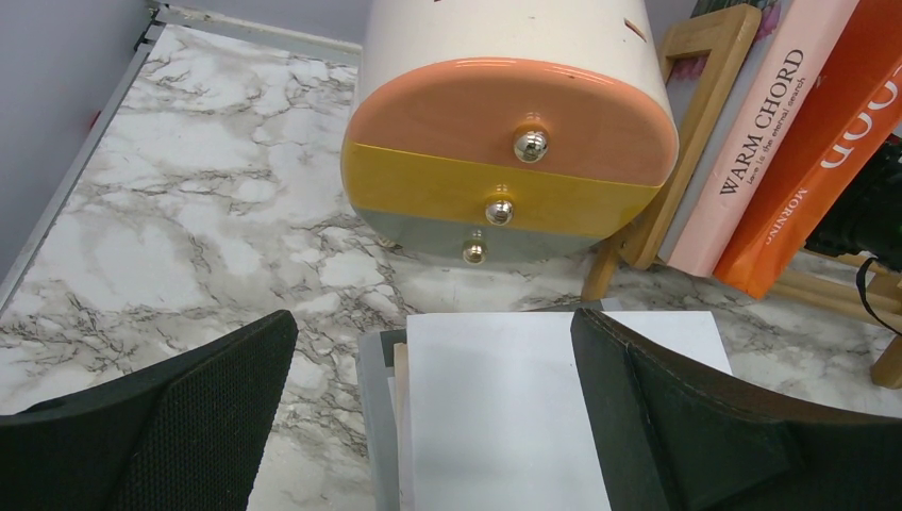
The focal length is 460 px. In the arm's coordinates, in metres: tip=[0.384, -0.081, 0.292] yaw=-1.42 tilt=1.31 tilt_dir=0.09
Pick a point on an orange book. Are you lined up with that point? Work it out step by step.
Orange book: at (850, 114)
Going straight down, the gripper lands at: (415, 351)
Offset right in the image ≈ 0.251 m
Offset up in the image ≈ 0.143 m
Image right, in the arm's axes = (cos(yaw), sin(yaw)) = (cos(-1.42), sin(-1.42)) = (0.150, -0.989)
Image up, in the arm's axes = (-sin(yaw), cos(yaw)) = (0.989, 0.150)
Move = offset right * image right + offset up * image up = 0.251 * (0.150, -0.989) + 0.143 * (0.989, 0.150) = (0.179, -0.227) m
New position = tip + move = (0.384, -0.081) + (0.179, -0.227) = (0.563, -0.308) m
Distance to move = sqrt(0.179^2 + (-0.227)^2) = 0.289 m
Lined up (within 0.02 m)? 0.289 >= 0.02, so no
